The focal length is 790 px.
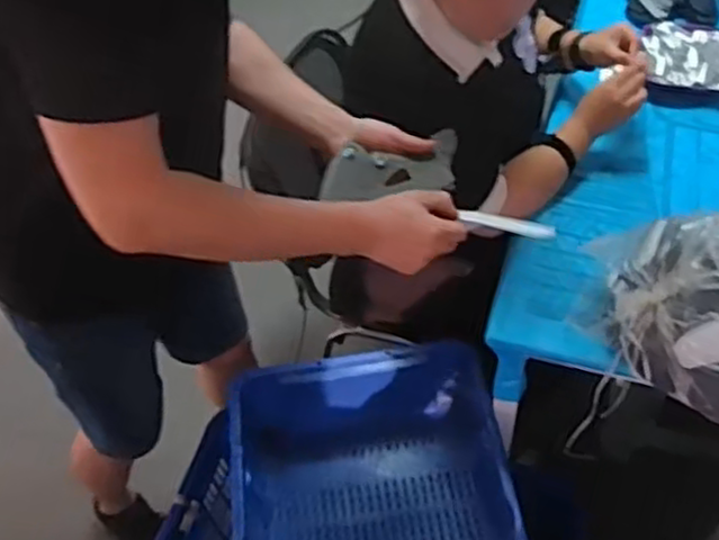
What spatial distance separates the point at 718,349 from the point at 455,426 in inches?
25.11

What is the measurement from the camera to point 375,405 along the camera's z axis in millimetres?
1451

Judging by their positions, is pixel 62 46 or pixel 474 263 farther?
pixel 474 263

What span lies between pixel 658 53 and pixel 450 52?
1.749 feet

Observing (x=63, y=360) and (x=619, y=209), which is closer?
(x=63, y=360)

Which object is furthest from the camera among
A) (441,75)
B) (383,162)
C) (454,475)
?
(454,475)

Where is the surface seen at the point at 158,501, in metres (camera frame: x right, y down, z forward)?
(-0.440, 0.508, 1.713)

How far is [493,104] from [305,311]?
758 millimetres

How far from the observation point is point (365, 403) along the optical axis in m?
1.445

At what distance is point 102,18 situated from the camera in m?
0.918

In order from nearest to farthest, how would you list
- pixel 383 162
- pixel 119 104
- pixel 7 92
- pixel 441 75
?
pixel 7 92 → pixel 119 104 → pixel 383 162 → pixel 441 75

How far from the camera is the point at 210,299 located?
1296mm

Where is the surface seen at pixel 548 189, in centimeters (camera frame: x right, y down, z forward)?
(31.1, -13.0, 130.0)

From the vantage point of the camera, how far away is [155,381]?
132.4 cm

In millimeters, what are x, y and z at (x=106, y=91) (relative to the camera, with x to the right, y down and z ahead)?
(-292, -203, 960)

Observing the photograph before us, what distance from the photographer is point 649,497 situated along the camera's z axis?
152.2cm

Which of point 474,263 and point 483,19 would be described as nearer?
point 483,19

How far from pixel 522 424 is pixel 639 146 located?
2.242 ft

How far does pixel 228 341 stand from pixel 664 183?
2.647ft

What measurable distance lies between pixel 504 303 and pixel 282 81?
45.0cm

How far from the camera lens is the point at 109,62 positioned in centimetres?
94.9

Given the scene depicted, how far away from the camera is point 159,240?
0.857m

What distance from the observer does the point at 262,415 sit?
4.595ft
